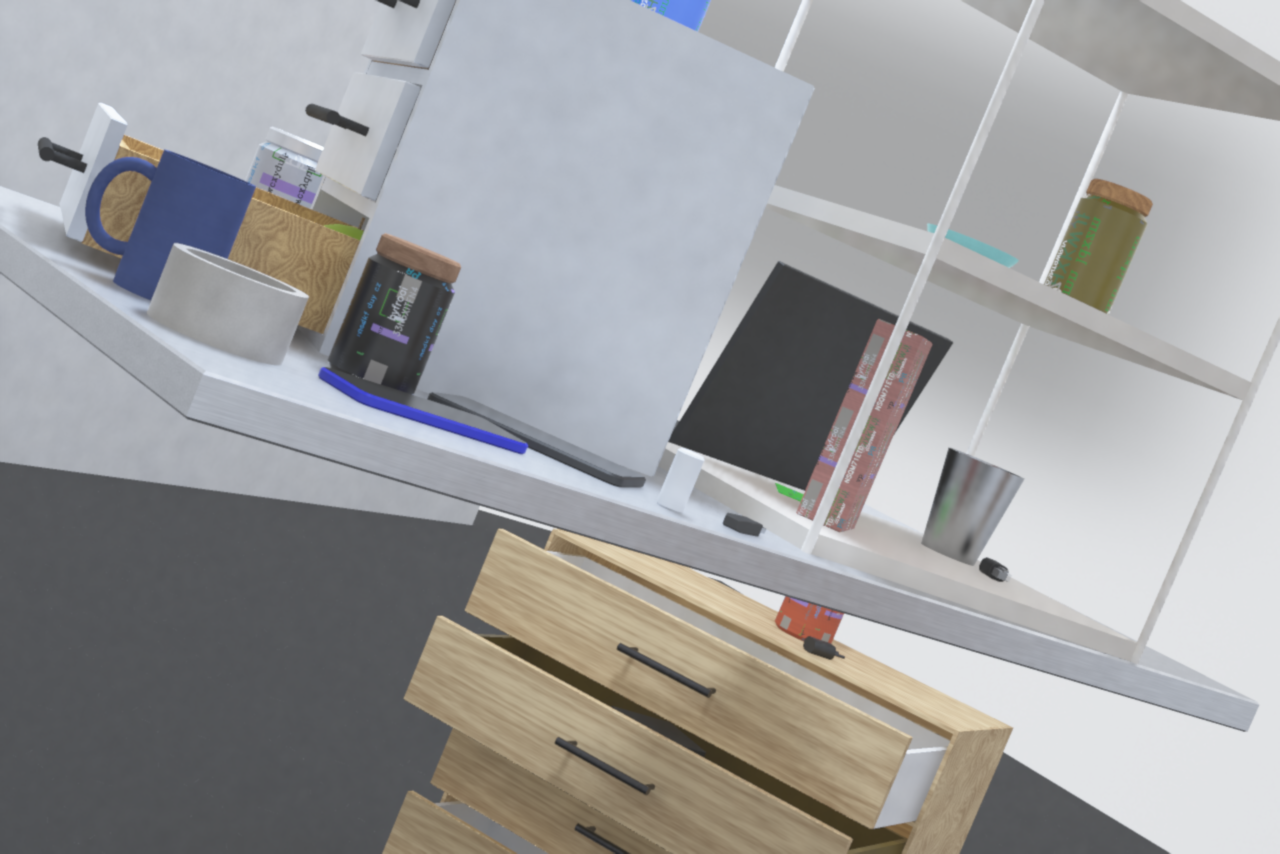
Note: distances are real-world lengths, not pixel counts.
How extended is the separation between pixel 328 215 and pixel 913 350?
529mm

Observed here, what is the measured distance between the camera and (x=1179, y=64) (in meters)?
1.671

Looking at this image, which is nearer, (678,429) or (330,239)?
(330,239)

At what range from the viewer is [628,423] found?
156.4 cm

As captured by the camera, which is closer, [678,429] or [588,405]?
[588,405]

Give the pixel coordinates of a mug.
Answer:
[170,215]

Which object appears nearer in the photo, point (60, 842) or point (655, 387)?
point (655, 387)

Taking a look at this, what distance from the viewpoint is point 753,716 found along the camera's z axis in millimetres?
2494

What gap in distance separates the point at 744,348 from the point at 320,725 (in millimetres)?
2257

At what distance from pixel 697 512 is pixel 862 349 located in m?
0.515

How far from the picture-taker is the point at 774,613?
2.903 metres

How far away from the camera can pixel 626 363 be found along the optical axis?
5.096 feet

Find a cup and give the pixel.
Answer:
[968, 506]

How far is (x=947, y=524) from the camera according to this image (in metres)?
1.767

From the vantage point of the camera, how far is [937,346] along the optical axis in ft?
6.584

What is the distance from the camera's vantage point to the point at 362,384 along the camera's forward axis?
1.315 metres

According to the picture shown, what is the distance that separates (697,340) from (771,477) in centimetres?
40.2

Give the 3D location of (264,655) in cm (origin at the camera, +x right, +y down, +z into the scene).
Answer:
(-78.6, 47.9, 417.6)

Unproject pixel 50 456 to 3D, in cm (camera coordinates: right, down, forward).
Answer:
(-150.3, 7.5, 508.3)
